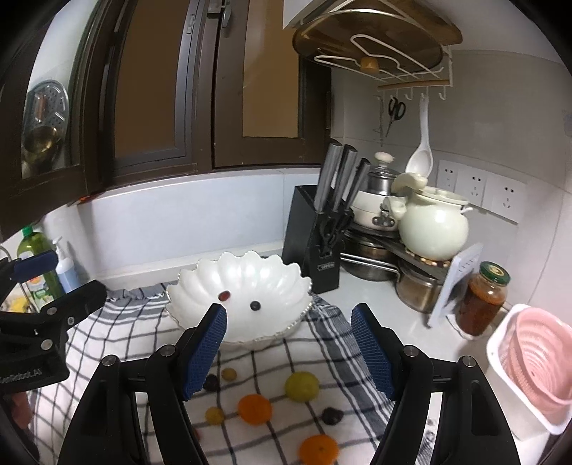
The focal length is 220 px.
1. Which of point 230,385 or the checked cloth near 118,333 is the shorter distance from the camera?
Point 230,385.
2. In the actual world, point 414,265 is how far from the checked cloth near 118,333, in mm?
Approximately 644 mm.
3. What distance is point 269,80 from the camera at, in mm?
Approximately 498 mm.
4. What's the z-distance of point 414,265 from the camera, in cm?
Approximately 41.8 cm.
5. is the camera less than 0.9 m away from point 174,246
Yes.
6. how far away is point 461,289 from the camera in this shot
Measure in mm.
Approximately 378 mm.
